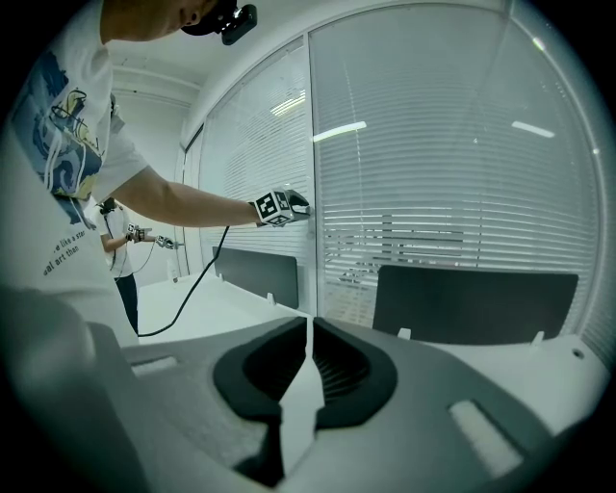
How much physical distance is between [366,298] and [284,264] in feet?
1.10

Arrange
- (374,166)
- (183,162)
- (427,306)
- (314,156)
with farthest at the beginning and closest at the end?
(183,162), (314,156), (374,166), (427,306)

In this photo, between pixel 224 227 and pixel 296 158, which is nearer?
pixel 296 158

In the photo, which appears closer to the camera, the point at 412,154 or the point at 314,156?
the point at 412,154

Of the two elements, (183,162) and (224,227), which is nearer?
(224,227)

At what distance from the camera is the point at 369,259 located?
1.451 feet

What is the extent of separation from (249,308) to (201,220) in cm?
46.9

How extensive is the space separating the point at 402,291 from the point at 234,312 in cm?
65.0

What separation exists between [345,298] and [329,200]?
0.35m

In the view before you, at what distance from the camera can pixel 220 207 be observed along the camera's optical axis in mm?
310

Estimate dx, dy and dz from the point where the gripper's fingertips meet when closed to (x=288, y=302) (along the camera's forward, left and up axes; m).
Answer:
(0.498, 0.082, -0.197)

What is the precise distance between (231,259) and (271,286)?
356mm

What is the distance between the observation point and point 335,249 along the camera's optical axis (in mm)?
501

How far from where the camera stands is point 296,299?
1.892 ft

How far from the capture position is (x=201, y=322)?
470 mm

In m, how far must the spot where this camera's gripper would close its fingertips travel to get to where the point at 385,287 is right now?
0.38

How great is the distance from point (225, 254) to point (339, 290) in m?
0.73

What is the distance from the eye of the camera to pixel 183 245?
1.62 m

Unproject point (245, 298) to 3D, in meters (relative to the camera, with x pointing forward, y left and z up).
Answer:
(0.696, 0.326, -0.272)

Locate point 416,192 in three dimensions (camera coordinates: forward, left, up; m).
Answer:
(0.347, -0.308, 0.153)

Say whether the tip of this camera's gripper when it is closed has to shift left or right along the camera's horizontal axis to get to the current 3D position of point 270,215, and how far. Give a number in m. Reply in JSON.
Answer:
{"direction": "left", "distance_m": 0.086}

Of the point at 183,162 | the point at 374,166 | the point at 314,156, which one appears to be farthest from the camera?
the point at 183,162

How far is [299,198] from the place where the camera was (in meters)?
0.47

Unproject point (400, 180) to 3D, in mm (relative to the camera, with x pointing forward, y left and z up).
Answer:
(366, -272, 192)

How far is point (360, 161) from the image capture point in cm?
42.3

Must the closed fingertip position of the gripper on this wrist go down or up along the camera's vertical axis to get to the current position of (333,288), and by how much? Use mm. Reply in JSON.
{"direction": "down", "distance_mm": 104}

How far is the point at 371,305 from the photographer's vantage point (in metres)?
0.44
